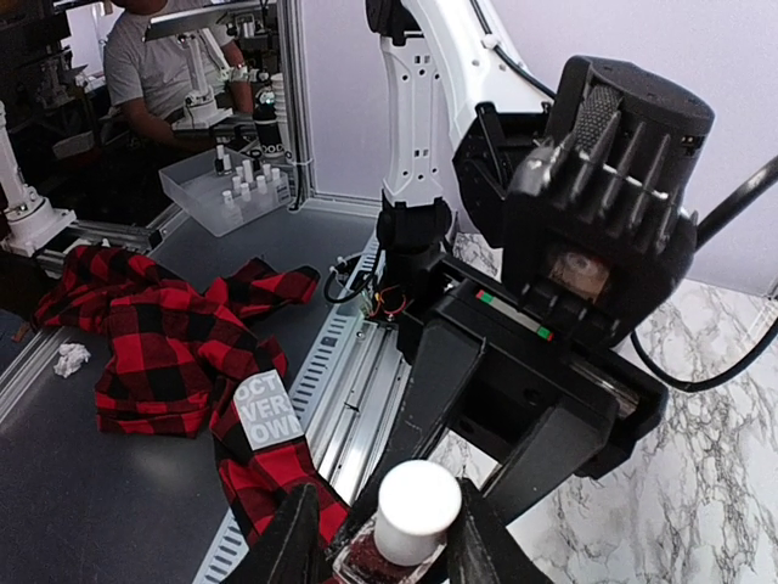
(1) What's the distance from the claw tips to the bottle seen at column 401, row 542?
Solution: Roughly 2.2 centimetres
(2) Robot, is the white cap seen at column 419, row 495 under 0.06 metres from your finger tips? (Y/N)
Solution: Y
